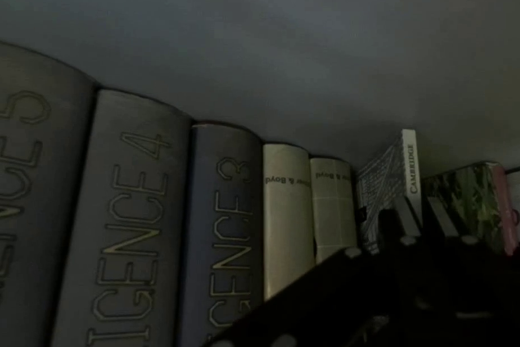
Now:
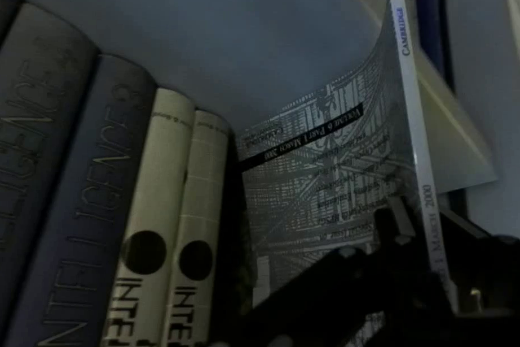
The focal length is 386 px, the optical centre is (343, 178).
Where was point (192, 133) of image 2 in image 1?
[311, 191]
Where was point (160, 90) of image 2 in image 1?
[267, 147]
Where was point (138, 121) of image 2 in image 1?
[251, 198]
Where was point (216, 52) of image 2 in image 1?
[331, 95]
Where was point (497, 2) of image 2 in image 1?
out of view
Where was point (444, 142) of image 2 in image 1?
out of view
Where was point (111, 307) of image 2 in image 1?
out of view
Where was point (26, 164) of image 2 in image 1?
[141, 300]
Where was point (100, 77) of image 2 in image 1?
[200, 156]
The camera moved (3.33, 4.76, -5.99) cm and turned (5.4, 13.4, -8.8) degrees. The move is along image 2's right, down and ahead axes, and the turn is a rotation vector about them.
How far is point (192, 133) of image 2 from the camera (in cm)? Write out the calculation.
Match in image 1: (311, 191)
Lens distortion: small
With the camera's turn undone = (311, 191) rotated by (-5.4, -13.4, 8.8) degrees = (212, 217)
Shift in y = 217 - 133 = 84 px
Pixels from centre = 217 - 178 = 39 px
Depth = (focal length × move down - pixels from centre × move ahead) / shift = (386 × 4.76 - 39 × (-5.99)) / 84 = (1837.36 - (-233.61)) / 84 = 2070.97 / 84 = 24.7 cm
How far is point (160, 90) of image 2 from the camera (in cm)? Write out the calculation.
Match in image 1: (267, 147)
Lens distortion: small
With the camera's turn undone = (267, 147) rotated by (-5.4, -13.4, 8.8) degrees = (171, 163)
Shift in y = 163 - 90 = 73 px
Pixels from centre = 163 - 178 = -15 px
Depth = (focal length × move down - pixels from centre × move ahead) / shift = (386 × 4.76 - (-15) × (-5.99)) / 73 = (1837.36 - 89.85) / 73 = 1747.51 / 73 = 23.9 cm
